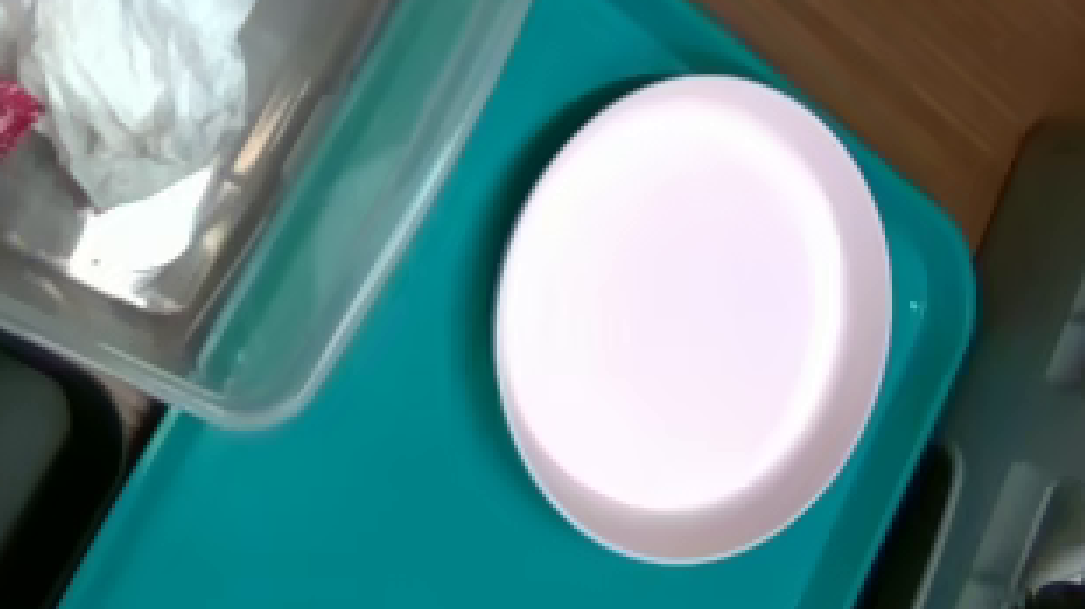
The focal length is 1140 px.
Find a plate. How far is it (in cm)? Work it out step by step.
Location: (694, 292)
Edges: (694, 78), (694, 561)
Apparent size = 561 - 78 = 483 px
True size ≈ 18.8 cm
Distance = focal length × true size / apparent size = 1140 × 18.8 / 483 = 44.4 cm
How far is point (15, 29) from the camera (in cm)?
31.0
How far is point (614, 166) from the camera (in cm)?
42.4
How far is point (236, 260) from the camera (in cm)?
36.9
